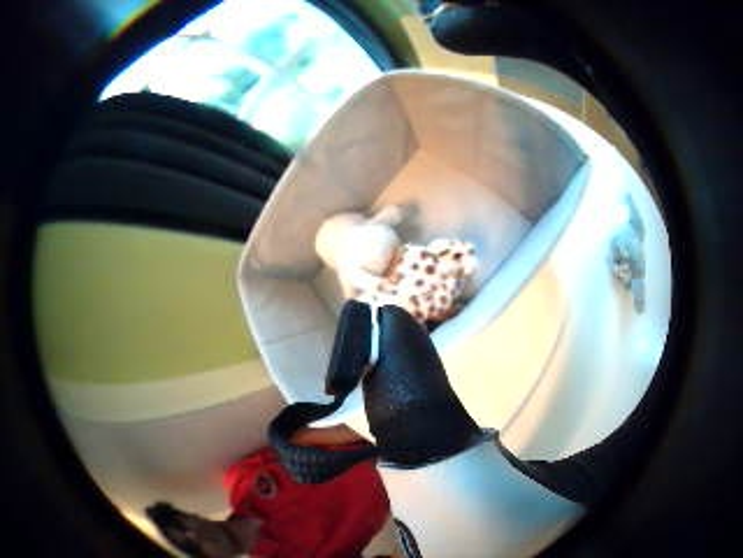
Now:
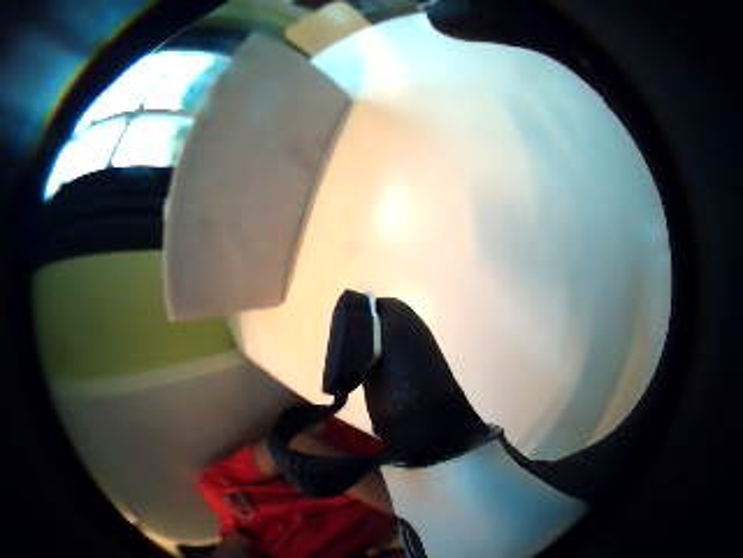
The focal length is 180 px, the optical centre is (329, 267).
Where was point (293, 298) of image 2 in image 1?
hidden
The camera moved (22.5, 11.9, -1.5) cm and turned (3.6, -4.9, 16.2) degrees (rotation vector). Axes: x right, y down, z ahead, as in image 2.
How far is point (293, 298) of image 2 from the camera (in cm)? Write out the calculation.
Same point in image 1: hidden, so can't triangulate
Depth ≈ 27.7 cm
